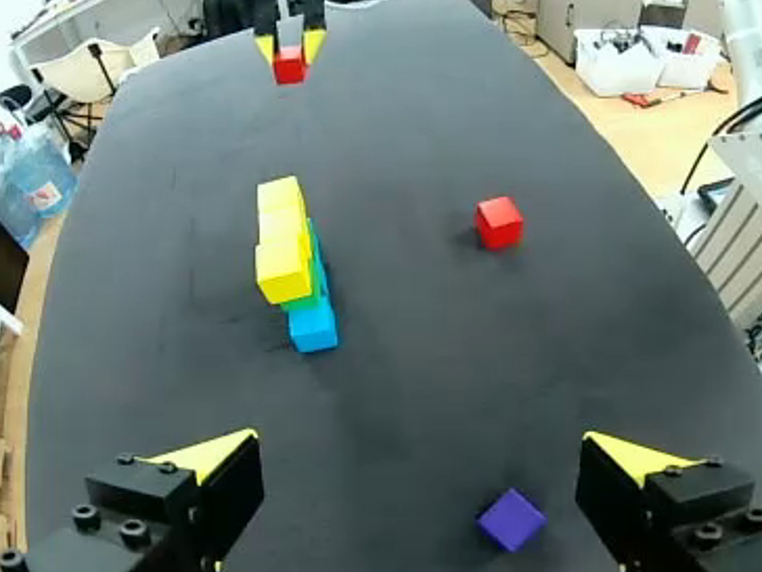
If someone slid the purple cube at column 511, row 520 over to the yellow cube at column 283, row 273, would it travel up or down in the frame? Format: JSON

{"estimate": "up"}

Is the yellow cube at column 283, row 273 less wide than 6 centimetres? Format: JSON

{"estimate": true}

Moving the red cube at column 497, row 214 so it sits at the purple cube at column 511, row 520: farther from the camera, or closer to the camera? Format: JSON

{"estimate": "closer"}

In the image, should the red cube at column 497, row 214 move up or down to reach the purple cube at column 511, row 520? Format: JSON

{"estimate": "down"}

Getting the yellow cube at column 283, row 273 to the red cube at column 497, row 214 means moving it which way on screen, right or left? Format: JSON

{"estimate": "right"}

To put the yellow cube at column 283, row 273 where the purple cube at column 511, row 520 is, should it go right or left in the photo? Format: JSON

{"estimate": "right"}

